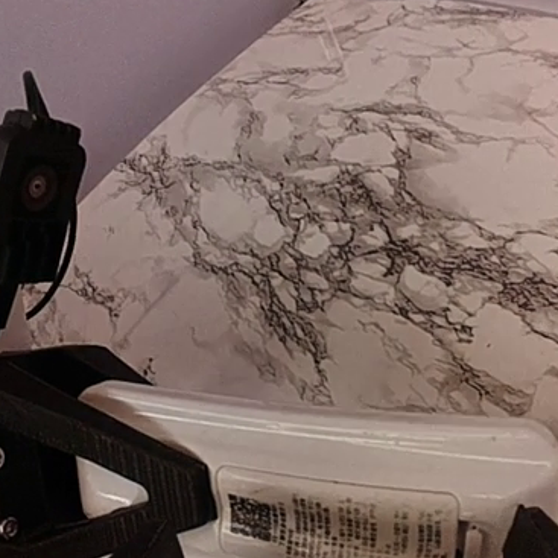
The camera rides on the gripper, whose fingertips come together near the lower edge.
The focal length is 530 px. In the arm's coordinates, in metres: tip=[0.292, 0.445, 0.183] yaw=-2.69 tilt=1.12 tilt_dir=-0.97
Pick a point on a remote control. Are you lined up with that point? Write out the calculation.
Remote control: at (345, 497)
Where the gripper would land if it went straight down: (363, 550)
Error right in the image ≈ -0.001 m
Error up in the image ≈ 0.011 m
Image right, in the arm's axes = (cos(yaw), sin(yaw)) = (cos(-2.69), sin(-2.69)) = (-0.900, -0.436)
Image up, in the arm's axes = (-sin(yaw), cos(yaw)) = (0.436, -0.900)
Move = error right * image right + error up * image up = -0.001 * (-0.900, -0.436) + 0.011 * (0.436, -0.900) = (0.006, -0.009) m
Goal = tip + move = (0.292, 0.445) + (0.006, -0.009) = (0.298, 0.436) m
Distance to move = sqrt(0.006^2 + (-0.009)^2) = 0.011 m
Lined up (within 0.02 m)? 0.011 < 0.02, so yes
